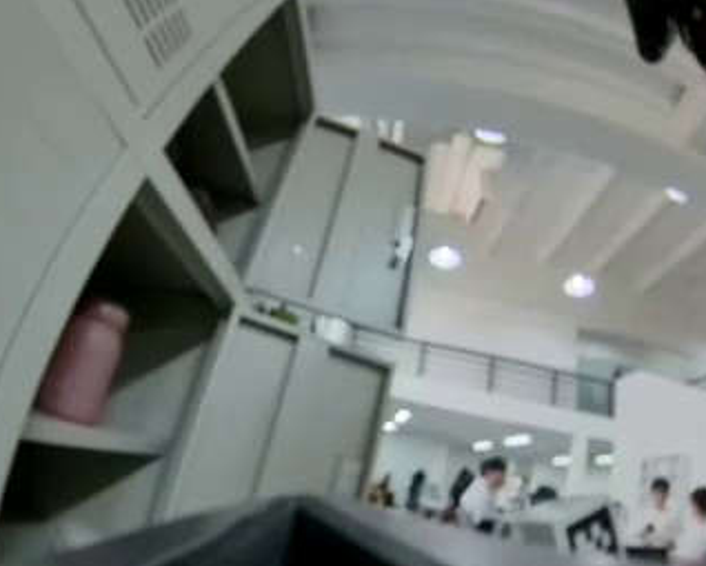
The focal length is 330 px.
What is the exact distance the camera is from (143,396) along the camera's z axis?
421mm

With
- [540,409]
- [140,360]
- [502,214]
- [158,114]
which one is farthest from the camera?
[540,409]

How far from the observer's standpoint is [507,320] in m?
6.518

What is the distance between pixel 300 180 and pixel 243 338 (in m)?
0.316

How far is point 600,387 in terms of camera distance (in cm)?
602.5

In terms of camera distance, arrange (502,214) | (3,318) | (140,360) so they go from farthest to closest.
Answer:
(502,214), (140,360), (3,318)

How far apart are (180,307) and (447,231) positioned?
5.759m

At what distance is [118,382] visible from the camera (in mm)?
429

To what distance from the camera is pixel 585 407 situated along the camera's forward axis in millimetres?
5910

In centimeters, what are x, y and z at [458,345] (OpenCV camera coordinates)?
(209.6, 118.4, 650.7)

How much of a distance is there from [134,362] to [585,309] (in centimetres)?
728.6

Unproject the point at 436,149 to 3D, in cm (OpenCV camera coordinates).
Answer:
(116.0, -183.0, 457.1)

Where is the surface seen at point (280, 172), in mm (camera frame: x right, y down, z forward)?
(-135, -219, 634)

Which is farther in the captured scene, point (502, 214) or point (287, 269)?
point (502, 214)

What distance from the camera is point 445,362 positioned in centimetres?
659.3

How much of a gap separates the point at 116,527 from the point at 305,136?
0.741m

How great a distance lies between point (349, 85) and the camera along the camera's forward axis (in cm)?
144.2

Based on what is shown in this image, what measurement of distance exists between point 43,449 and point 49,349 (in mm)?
432

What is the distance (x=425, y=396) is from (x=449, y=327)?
1444 mm

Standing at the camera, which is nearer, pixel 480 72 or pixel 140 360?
pixel 140 360

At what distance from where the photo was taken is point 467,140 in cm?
433.6

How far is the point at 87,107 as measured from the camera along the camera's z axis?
0.166 metres

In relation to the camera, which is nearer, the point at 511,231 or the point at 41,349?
the point at 41,349
